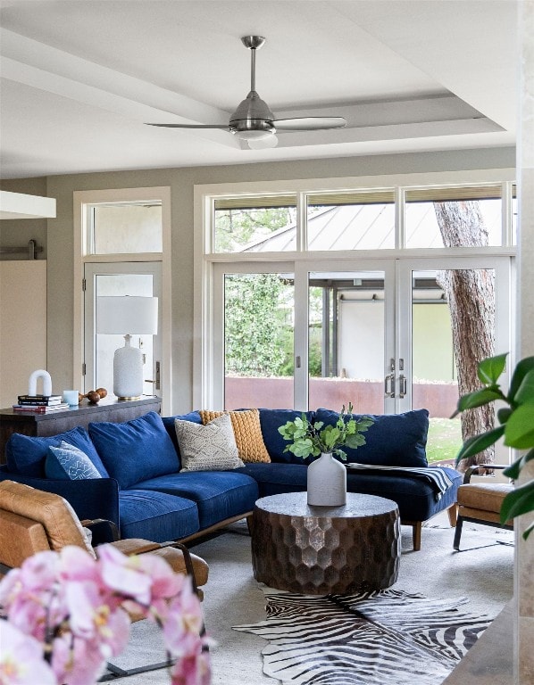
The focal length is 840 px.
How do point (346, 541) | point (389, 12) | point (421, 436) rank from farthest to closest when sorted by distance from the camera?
point (421, 436) > point (346, 541) > point (389, 12)

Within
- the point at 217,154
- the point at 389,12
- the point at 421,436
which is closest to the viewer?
the point at 389,12

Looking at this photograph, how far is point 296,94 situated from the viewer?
622 cm

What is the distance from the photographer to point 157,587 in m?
0.74

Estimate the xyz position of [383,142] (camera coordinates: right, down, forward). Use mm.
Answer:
(913, -1571, 6582)

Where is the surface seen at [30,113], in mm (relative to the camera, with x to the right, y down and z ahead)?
(-1652, -1602, 5875)

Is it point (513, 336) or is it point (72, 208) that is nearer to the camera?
point (513, 336)

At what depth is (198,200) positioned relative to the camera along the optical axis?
7.83 m

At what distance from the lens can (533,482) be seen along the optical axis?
0.99 m

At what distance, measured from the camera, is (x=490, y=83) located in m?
4.73

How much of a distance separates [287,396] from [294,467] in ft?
6.03

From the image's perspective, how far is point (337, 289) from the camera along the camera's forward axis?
7.50 m

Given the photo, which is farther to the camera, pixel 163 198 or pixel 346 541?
pixel 163 198

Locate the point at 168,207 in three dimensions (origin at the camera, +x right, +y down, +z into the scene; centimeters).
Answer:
(-93, -128, 795)

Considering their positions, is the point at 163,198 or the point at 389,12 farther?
the point at 163,198

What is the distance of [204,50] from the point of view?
202 inches

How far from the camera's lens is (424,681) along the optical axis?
10.8ft

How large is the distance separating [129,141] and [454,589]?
4.23 m

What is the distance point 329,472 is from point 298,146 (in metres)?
3.14

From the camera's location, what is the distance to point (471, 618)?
13.3 ft

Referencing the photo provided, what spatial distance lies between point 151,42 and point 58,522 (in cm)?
301

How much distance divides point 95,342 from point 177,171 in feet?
6.18

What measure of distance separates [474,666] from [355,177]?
587cm
